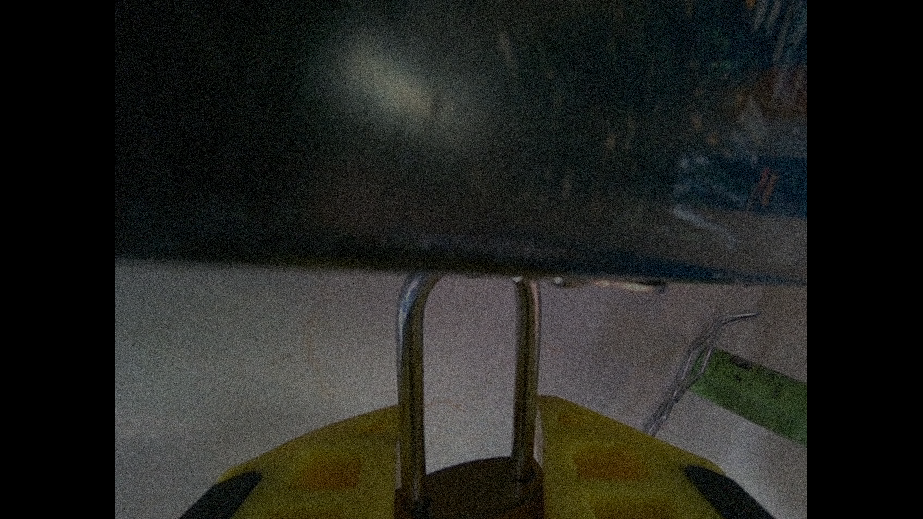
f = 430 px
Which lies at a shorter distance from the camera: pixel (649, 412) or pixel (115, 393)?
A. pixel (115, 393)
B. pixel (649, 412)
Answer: A
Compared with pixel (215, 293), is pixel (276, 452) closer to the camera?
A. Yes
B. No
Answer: A
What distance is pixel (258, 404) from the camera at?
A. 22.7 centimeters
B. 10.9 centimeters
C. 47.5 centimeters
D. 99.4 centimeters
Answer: B
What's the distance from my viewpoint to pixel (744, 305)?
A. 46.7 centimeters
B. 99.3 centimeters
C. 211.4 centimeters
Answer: A
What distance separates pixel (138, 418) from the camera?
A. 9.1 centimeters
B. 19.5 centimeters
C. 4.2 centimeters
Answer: A
